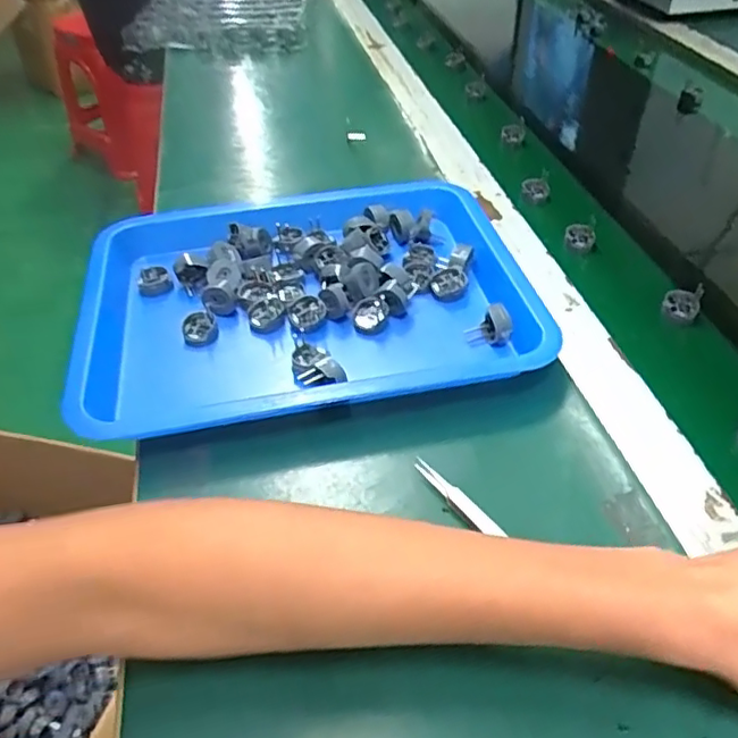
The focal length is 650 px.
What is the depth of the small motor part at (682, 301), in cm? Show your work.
Opposite edges: (661, 303), (701, 303)
Real size: about 3.2 cm
Size in pixels = 701 - 661 = 40 px
Distance from the camera = focal length * real size / size in pixels = 650 * 3.2 / 40 = 52.0 cm
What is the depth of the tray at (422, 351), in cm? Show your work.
Opposite edges: (60, 411), (558, 326)
Real size: about 39.7 cm
Size in pixels = sqrt((558 - 60)^2 + (411 - 326)^2) = 505 px
Distance from the camera = focal length * real size / size in pixels = 650 * 39.7 / 505 = 51.1 cm
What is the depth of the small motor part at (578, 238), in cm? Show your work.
Opposite edges: (563, 238), (596, 238)
Real size: about 3.0 cm
Size in pixels = 596 - 563 = 33 px
Distance from the camera = focal length * real size / size in pixels = 650 * 3.0 / 33 = 59.1 cm
